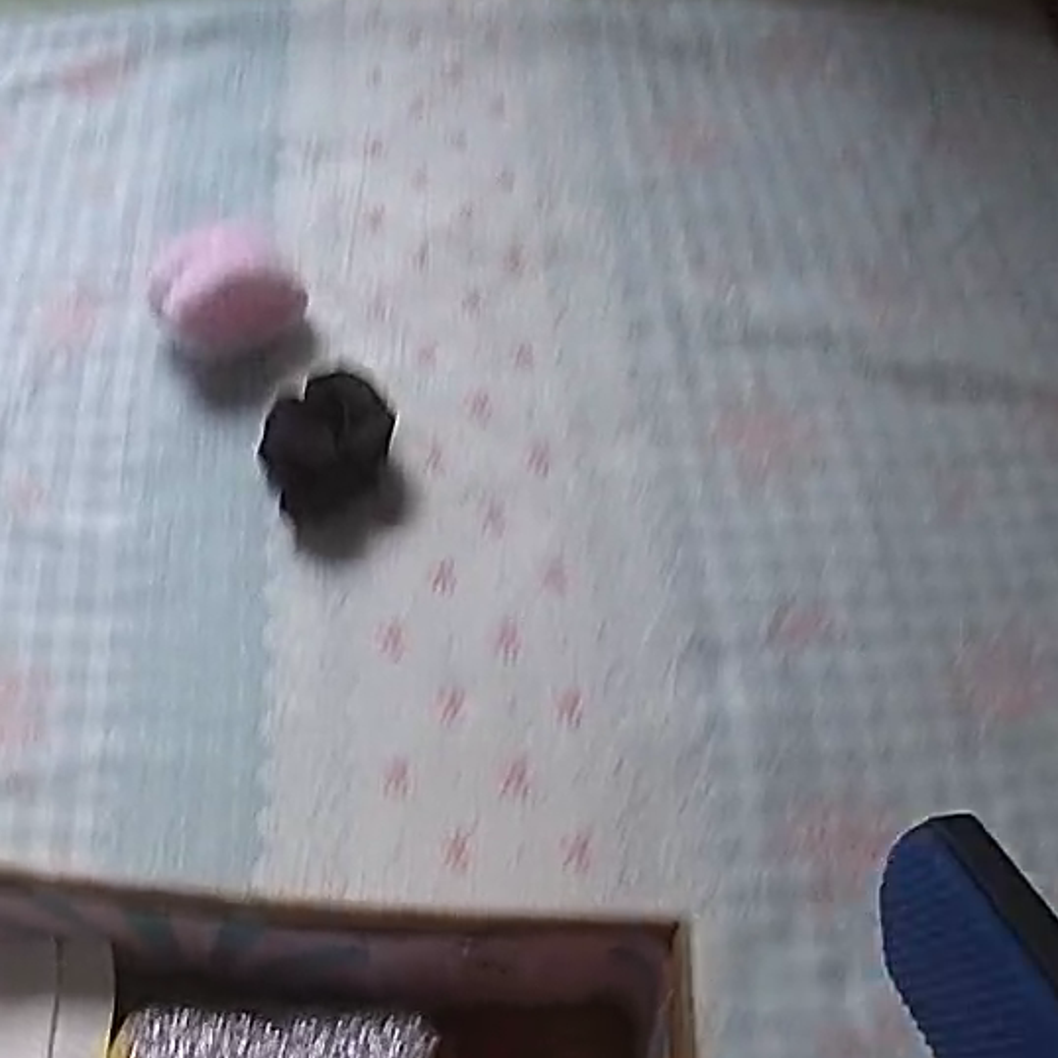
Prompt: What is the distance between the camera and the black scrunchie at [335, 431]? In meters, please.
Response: ~0.531 m.

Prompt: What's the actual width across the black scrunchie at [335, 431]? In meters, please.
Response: ~0.063 m.

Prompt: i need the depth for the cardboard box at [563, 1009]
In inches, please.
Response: ~16.2 in.

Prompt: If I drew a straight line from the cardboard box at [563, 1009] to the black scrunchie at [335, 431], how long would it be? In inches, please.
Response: ~10.3 in.

